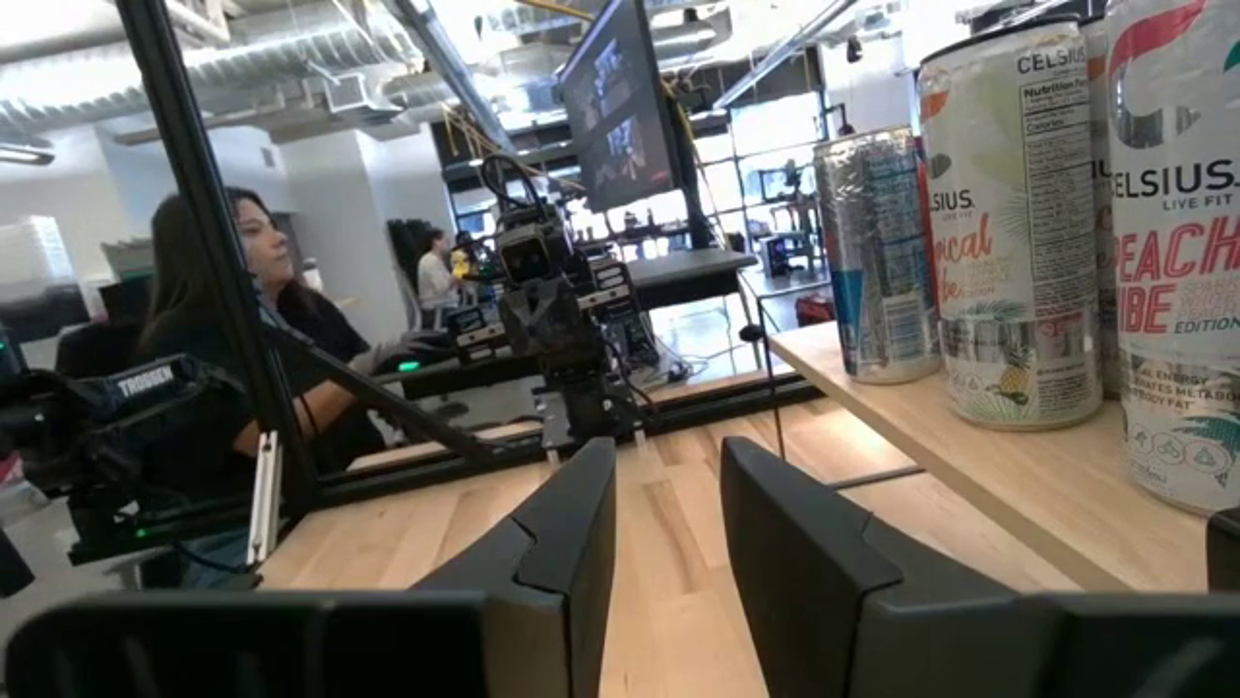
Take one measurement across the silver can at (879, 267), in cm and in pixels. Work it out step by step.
Physical size ≈ 13.4 cm
Edges: (862, 135), (894, 383)
Size in pixels = √((894 - 862)² + (383 - 135)²) = 250 px
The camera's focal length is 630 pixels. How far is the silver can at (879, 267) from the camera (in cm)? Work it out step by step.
Depth = focal length × physical size / size in pixels = 630 × 13.4 / 250 = 33.8 cm
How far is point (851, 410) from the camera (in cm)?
35.1
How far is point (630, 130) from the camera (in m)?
1.232
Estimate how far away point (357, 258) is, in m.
4.843
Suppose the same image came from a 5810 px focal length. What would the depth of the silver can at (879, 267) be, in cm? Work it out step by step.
Depth = focal length × physical size / size in pixels = 5810 × 13.4 / 250 = 311.4 cm
